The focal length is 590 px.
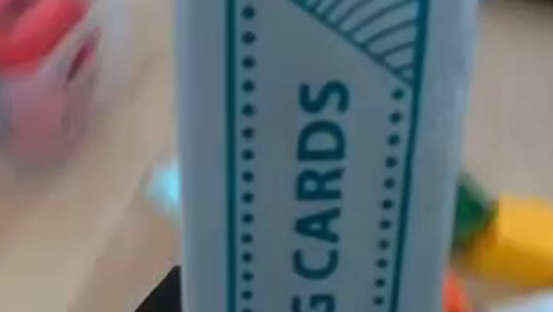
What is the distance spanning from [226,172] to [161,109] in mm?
332

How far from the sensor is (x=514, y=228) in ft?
1.019

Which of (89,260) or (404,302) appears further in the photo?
(89,260)

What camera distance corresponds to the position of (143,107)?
0.369 meters

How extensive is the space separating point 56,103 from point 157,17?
0.167 metres

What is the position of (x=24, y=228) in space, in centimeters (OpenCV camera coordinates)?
(-13.4, 3.8, 29.3)

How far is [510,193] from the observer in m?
0.367

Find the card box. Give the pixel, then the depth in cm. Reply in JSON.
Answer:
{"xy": [326, 179], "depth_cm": 4.8}

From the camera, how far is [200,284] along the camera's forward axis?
5.1 cm

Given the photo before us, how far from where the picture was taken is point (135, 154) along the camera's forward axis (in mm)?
341

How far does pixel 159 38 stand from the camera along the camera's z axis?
0.421m

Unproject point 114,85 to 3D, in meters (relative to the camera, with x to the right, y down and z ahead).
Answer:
(-0.108, -0.047, 0.379)

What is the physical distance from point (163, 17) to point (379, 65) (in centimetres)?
41.6

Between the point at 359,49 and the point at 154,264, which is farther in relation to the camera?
the point at 154,264

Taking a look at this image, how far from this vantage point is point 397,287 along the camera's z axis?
0.052 meters

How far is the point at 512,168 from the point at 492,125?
0.037m

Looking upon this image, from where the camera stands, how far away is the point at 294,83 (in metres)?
0.045

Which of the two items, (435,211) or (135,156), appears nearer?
(435,211)
